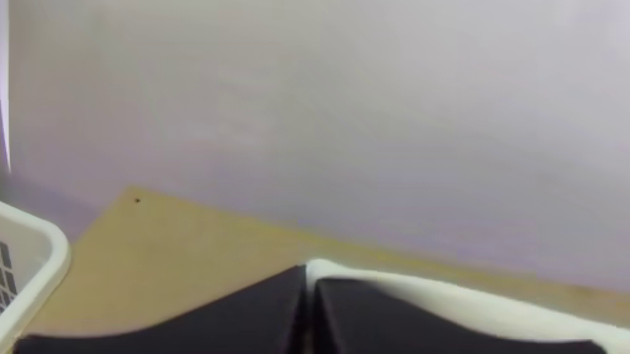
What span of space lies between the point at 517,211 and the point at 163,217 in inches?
18.71

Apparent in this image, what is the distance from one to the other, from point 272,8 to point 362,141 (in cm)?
20.6

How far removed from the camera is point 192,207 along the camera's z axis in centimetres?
48.7

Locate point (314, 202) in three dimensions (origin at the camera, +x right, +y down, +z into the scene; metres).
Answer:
(-0.001, 0.036, 0.608)

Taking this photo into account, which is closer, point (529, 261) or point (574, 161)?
point (574, 161)

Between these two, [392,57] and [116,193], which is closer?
[392,57]

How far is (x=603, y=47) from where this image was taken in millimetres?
452

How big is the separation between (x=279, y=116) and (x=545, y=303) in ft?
1.35

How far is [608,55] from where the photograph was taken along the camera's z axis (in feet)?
1.49

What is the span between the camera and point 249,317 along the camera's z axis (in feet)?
0.21

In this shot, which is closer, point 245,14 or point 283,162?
point 245,14

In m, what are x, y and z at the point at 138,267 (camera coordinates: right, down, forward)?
(-0.169, 0.088, 0.384)

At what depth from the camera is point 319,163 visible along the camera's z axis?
22.83 inches

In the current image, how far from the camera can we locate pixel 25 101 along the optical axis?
24.03 inches

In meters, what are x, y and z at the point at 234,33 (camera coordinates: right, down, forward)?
(-0.101, -0.181, 0.513)

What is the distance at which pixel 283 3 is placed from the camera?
48.8 centimetres

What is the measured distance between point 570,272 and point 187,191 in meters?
0.63

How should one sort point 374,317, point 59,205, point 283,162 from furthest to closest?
point 59,205
point 283,162
point 374,317

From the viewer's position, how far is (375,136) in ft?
1.81

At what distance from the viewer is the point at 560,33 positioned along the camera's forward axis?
1.494ft

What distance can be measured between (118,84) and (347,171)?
1.153 ft

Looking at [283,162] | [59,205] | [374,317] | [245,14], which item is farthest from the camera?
[59,205]

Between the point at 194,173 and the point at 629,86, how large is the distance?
0.64m
